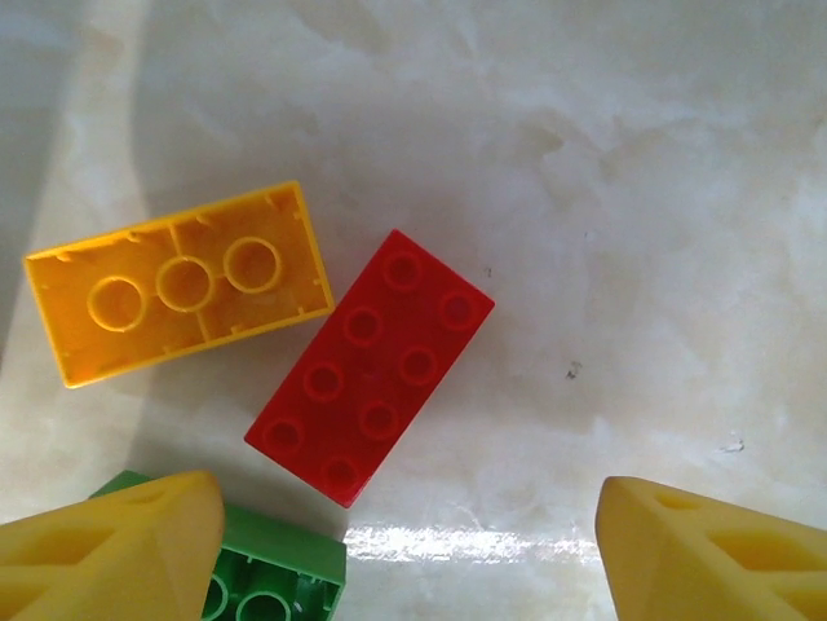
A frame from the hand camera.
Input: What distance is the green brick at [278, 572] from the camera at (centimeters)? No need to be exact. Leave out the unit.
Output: 13
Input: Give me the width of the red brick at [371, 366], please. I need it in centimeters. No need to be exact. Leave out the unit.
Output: 3
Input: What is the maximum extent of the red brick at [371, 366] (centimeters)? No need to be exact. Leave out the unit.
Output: 6
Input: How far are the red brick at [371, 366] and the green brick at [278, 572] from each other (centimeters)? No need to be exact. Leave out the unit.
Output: 6
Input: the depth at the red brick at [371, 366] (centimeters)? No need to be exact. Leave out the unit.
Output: 12
